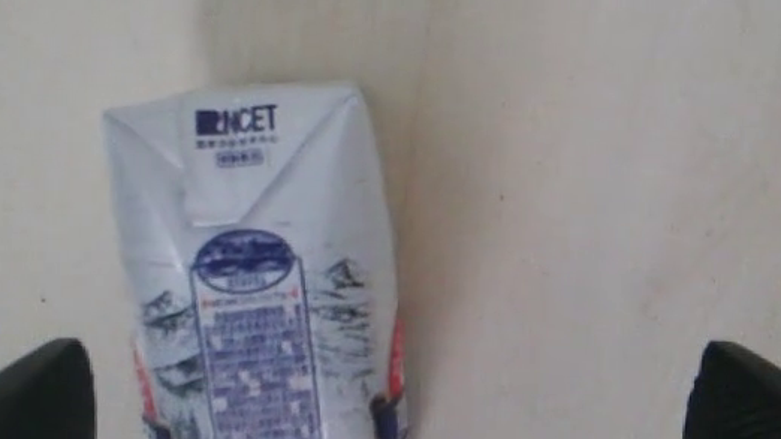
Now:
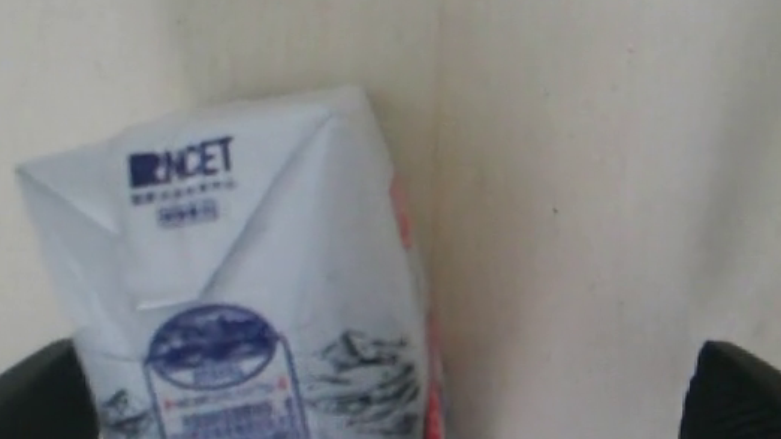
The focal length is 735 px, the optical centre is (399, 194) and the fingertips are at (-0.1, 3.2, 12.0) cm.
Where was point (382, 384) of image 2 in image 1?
[366, 303]
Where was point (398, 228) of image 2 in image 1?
[384, 191]
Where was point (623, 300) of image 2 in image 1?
[547, 271]
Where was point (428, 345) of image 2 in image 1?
[396, 285]
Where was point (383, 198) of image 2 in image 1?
[378, 165]
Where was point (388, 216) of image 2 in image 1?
[378, 180]
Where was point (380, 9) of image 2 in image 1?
[380, 22]
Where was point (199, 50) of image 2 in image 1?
[223, 39]
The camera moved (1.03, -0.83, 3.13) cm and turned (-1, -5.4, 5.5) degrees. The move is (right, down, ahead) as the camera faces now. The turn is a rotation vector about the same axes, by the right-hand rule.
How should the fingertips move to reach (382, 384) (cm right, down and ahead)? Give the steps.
Match in image 1: (366, 303)
Lens distortion: small
Without the rotation = (366, 303) rotated by (1, 5.4, -5.5) degrees = (445, 289)
Parallax in y = 289 − 384 = -95 px
Pixels from centre = 289 − 194 = 95 px
Depth = (focal length × move down − pixels from centre × move ahead) ÷ parallax = (735 × (-0.83) − 95 × 3.13) ÷ (-95) = (-610.05 − 297.35) ÷ (-95) = -907.4 ÷ (-95) = 9.6 cm
Right of the camera = (x − centre x) × depth ÷ focal length = (382 − 399) × 9.6 ÷ 735 = -0.2 cm
Down from the camera = (y − centre y) × depth ÷ focal length = (384 − 194) × 9.6 ÷ 735 = 2.5 cm
From the fingertips = (right, down, depth) − fingertips = (-0.2, 2.5, 9.6) − (-0.1, 3.2, 12.0) = (-0.1, -0.7, -2.4) cm
Between the fingers? maybe
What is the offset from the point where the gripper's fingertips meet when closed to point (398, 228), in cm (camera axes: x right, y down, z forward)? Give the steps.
Match in image 1: (384, 191)
Lens distortion: small
Without the rotation = (384, 191) rotated by (1, 5.4, -5.5) degrees = (452, 176)
Parallax in x = 452 − 398 = 54 px
Pixels from centre = 452 − 399 = 53 px
Depth = (focal length × move right − pixels from centre × move ahead) ÷ parallax = (735 × 1.03 − 53 × 3.13) ÷ 54 = (757.05 − 165.89) ÷ 54 = 591.16 ÷ 54 = 10.9 cm
Right of the camera = (x − centre x) × depth ÷ focal length = (398 − 399) × 10.9 ÷ 735 = 0.0 cm
Down from the camera = (y − centre y) × depth ÷ focal length = (228 − 194) × 10.9 ÷ 735 = 0.5 cm
From the fingertips = (right, down, depth) − fingertips = (0.0, 0.5, 10.9) − (-0.1, 3.2, 12.0) = (0.1, -2.7, -1.1) cm
Between the fingers? no
